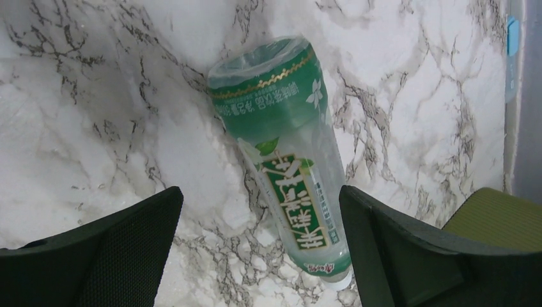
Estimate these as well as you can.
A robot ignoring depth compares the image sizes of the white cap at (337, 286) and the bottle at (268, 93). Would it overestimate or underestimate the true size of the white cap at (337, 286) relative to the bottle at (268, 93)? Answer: Underestimate
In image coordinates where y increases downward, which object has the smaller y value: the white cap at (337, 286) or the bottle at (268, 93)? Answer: The bottle
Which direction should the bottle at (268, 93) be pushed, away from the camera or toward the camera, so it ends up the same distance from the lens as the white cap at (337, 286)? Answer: Away from the camera
